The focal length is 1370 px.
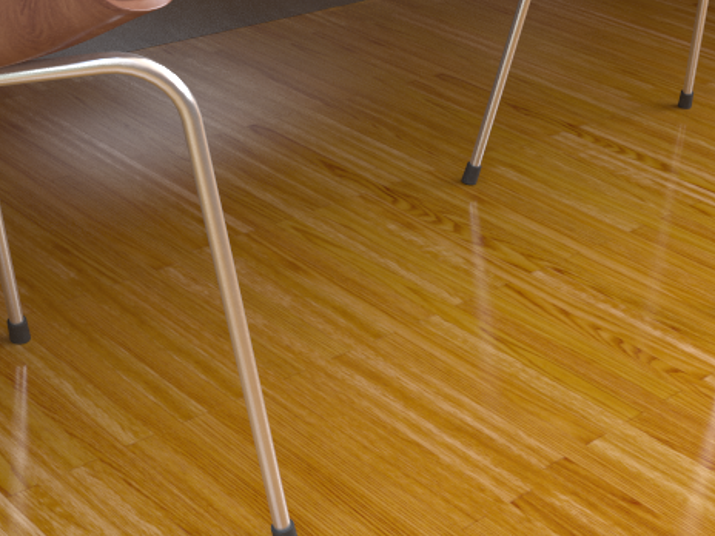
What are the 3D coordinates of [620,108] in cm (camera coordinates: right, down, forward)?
(34, -21, 176)

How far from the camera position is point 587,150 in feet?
5.36

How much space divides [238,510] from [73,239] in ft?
1.51

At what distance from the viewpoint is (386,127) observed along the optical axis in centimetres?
166

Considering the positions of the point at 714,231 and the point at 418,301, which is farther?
the point at 714,231

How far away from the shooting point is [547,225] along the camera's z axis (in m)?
1.44

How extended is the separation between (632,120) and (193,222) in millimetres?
623

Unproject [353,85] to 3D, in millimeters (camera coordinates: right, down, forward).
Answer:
(-5, -238, 1785)

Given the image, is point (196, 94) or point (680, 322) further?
point (196, 94)

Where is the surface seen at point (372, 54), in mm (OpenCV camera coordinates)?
(20, -295, 1896)

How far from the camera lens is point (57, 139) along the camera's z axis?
1.58m

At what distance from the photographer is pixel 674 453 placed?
3.56ft

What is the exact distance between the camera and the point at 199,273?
131cm

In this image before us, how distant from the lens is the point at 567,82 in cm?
184

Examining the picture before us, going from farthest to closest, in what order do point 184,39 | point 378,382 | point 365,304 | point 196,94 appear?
point 184,39, point 196,94, point 365,304, point 378,382

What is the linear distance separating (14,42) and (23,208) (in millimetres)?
731

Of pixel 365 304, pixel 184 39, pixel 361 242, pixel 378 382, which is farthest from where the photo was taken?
pixel 184 39

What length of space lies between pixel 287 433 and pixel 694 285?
0.48m

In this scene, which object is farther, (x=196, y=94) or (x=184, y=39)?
(x=184, y=39)

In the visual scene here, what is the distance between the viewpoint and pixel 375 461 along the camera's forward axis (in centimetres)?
106

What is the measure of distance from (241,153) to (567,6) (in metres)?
0.79

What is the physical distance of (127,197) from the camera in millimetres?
1451

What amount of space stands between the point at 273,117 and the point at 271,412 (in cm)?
64
